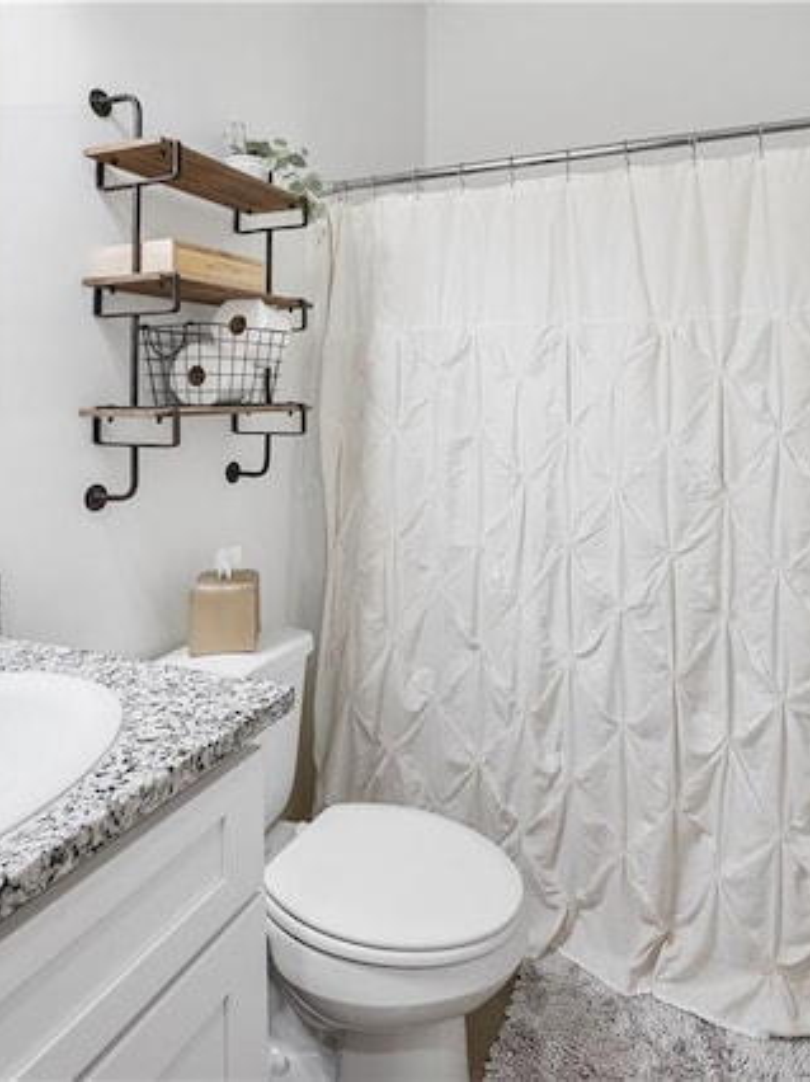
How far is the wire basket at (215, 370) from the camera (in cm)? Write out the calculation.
Opposite edges: (144, 358), (281, 358)
Real size ≈ 25.5 cm
Size in pixels = 281 − 144 = 137 px
Focal length ≈ 770 px
Distance from the camera = focal length × real size ÷ size in pixels = 770 × 25.5 ÷ 137 = 143.3 cm
